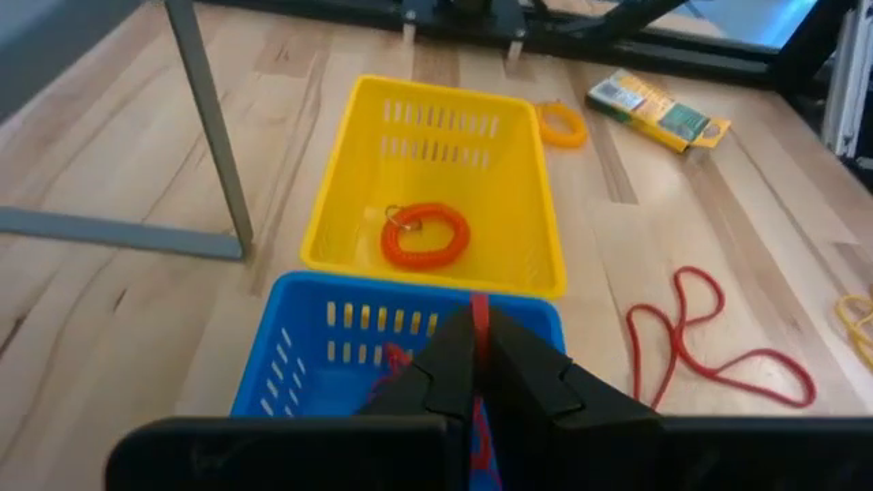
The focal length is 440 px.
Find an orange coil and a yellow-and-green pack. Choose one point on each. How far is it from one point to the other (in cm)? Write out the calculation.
Orange coil: at (428, 259), depth ≈ 25.0 cm
Yellow-and-green pack: at (625, 97), depth ≈ 40.1 cm
Difference in the image plane ≈ 22.8 cm
Depth difference = 40.1 - 25.0 = 15.1 cm
Straight-line distance = √(difference in the image plane² + depth difference²) = √(22.8² + 15.1²) = 27.3 cm
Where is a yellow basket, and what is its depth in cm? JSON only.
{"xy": [438, 143], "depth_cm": 29.8}
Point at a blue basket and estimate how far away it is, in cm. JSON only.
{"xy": [334, 315], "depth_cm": 18.4}
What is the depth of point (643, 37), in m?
0.478
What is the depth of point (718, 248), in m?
0.307
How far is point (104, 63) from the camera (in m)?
0.337
